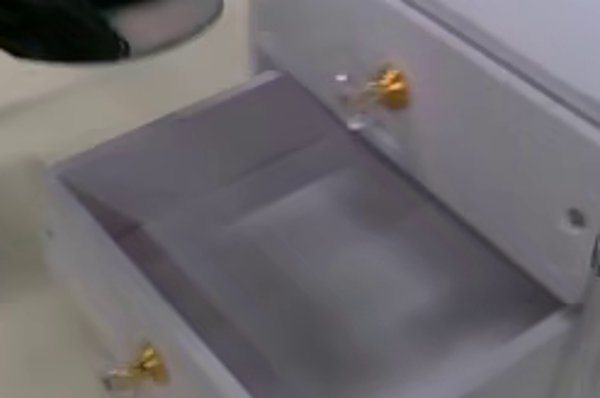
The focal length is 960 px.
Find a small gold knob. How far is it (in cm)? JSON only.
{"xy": [146, 370], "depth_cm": 28.1}
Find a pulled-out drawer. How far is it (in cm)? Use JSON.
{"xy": [351, 355], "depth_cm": 31.2}
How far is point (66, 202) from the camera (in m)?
0.30
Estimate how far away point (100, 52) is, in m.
0.23
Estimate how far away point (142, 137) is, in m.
0.32
